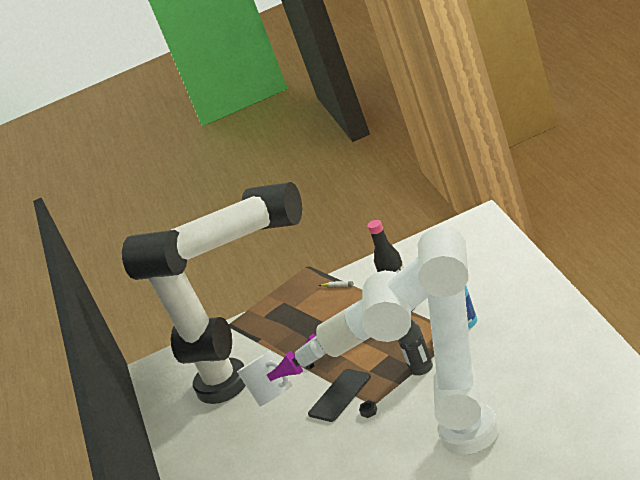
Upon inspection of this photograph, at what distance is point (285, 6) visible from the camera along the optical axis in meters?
5.845

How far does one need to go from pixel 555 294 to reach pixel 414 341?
349 mm

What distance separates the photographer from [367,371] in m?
2.834

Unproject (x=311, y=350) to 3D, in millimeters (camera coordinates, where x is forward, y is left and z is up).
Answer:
(2395, 15, -200)

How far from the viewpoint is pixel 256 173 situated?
18.799ft

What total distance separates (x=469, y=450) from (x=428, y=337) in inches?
15.84

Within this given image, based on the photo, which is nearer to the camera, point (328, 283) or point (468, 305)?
point (468, 305)

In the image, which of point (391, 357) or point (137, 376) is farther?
point (137, 376)

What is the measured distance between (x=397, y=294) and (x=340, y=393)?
20.43 inches

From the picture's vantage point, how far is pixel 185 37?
6.087 m

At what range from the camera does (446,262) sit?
2.292 meters

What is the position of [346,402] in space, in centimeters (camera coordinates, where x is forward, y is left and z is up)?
(275.7, -5.5, -33.8)

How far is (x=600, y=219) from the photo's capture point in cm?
460.8

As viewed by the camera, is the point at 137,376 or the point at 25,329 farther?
the point at 25,329

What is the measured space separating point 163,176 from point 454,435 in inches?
144.33

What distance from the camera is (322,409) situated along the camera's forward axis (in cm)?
276.4

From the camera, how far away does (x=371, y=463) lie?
2.591 m
